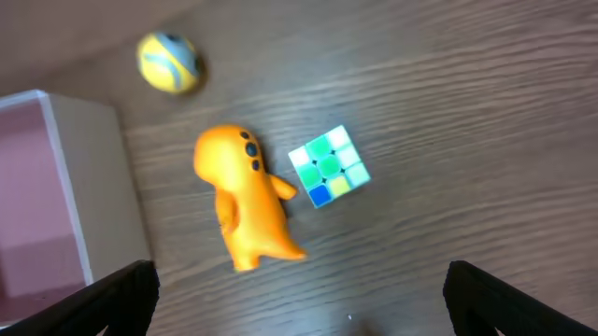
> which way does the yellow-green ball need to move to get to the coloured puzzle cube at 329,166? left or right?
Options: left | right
right
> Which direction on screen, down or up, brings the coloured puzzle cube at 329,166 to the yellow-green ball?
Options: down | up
up
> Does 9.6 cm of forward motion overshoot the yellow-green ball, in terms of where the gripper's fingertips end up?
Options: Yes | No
No
